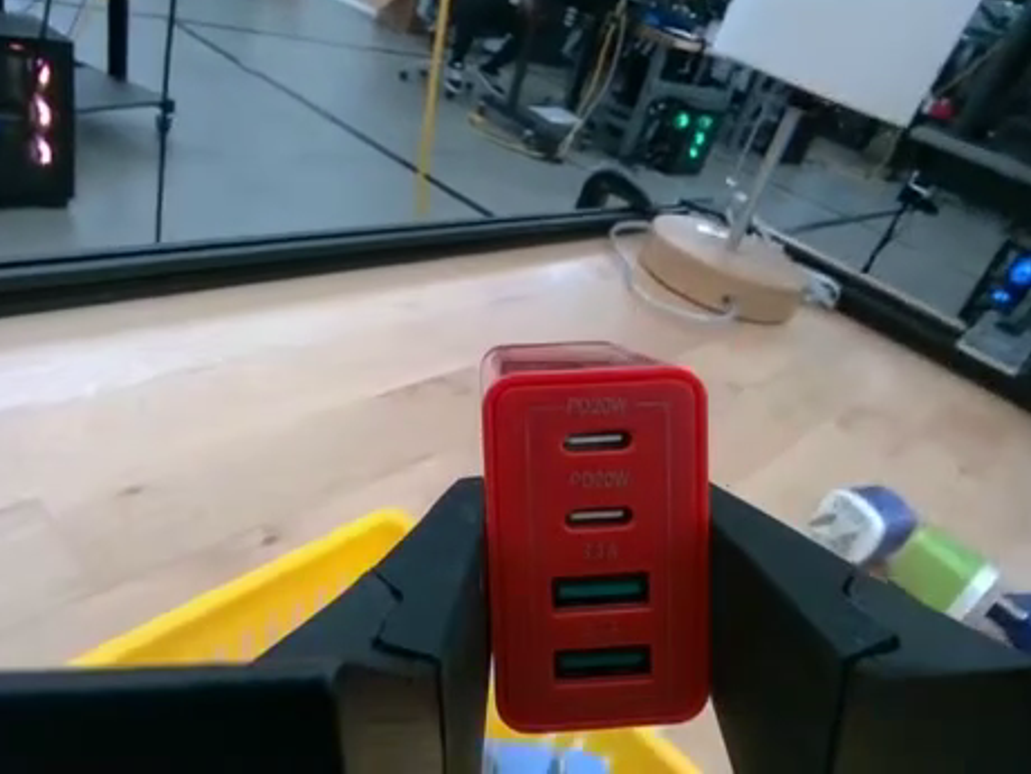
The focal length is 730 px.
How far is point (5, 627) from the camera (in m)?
0.199
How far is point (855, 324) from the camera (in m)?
0.652
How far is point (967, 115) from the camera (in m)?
1.045
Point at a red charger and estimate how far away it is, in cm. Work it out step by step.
Pixel: (599, 537)
Endpoints: (487, 540), (709, 534)
Size in pixels = √((709 − 487)² + (540 − 534)²) = 222 px
Actual size ≈ 2.7 cm
Distance from the camera = focal length × actual size ÷ size in pixels = 730 × 2.7 ÷ 222 = 8.9 cm
